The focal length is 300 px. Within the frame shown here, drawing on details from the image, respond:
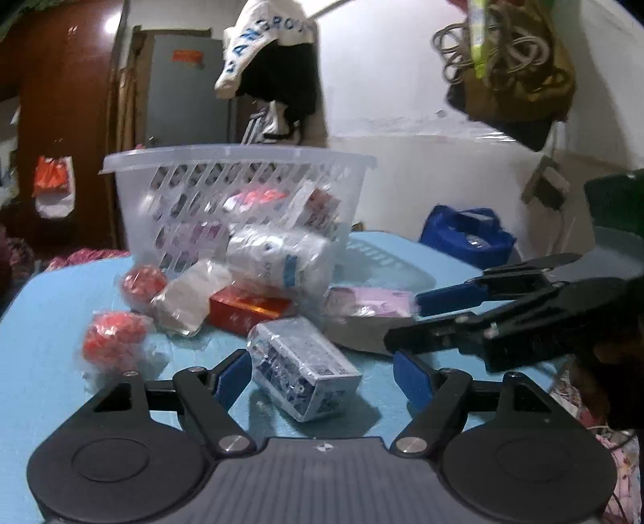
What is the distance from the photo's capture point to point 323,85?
1168mm

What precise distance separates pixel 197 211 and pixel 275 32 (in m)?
1.256

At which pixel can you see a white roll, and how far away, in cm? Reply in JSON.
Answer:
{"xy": [277, 254], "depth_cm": 18.8}

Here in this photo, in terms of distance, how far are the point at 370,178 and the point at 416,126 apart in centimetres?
28.8

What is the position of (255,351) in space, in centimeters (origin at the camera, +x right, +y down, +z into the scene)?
(-3.4, 3.3, 15.1)

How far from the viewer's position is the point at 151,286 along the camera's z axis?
0.200m

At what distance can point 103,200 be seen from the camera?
5.578ft

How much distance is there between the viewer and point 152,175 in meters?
0.205

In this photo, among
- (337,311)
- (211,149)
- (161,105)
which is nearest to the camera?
(337,311)

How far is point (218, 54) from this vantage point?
193.9 centimetres

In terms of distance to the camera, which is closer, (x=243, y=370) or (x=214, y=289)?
(x=243, y=370)

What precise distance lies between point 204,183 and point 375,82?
1.011 meters

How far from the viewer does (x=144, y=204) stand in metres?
0.216

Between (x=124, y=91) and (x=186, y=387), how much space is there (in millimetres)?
2807

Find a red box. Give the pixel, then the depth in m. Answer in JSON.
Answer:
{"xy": [245, 310], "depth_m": 0.196}

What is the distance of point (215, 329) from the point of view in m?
0.209

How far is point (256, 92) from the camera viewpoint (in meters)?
1.070

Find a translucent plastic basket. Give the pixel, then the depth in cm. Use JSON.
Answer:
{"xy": [225, 161], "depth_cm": 22.2}

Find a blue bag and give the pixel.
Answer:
(467, 234)

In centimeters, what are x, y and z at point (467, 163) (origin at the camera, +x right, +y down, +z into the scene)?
(41.0, -35.0, 72.5)

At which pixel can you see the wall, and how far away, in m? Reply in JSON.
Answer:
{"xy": [362, 74], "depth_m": 0.960}

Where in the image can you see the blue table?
(48, 306)

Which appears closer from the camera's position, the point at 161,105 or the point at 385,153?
the point at 385,153
